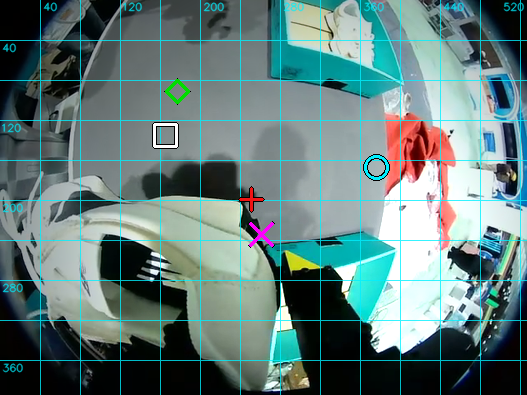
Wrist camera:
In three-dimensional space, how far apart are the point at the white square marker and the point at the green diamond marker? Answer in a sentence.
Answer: Measured point to point, the point at the white square marker and the point at the green diamond marker are 11 cm apart.
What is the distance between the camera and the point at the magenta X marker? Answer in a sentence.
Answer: In camera coordinates, the point at the magenta X marker has a depth of 40 cm.
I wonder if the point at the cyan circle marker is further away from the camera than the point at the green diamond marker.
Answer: Yep
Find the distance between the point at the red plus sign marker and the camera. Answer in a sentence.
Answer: The camera sees the point at the red plus sign marker at a depth of 38 cm.
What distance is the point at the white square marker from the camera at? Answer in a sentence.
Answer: The scene depth at the point at the white square marker is 33 cm.
